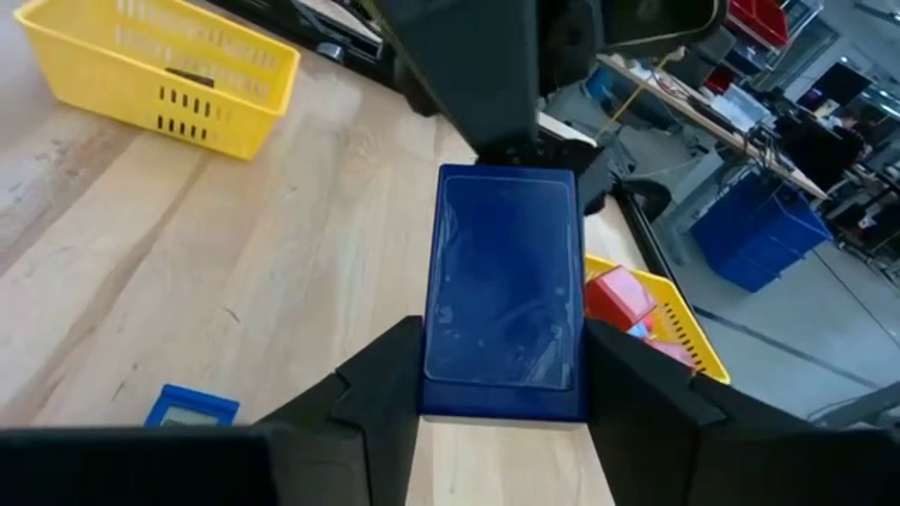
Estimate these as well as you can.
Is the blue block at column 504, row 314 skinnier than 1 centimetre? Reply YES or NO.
NO.

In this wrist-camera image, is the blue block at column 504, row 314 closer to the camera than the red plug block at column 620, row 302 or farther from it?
Closer.

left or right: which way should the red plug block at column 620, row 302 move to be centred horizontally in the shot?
Left.

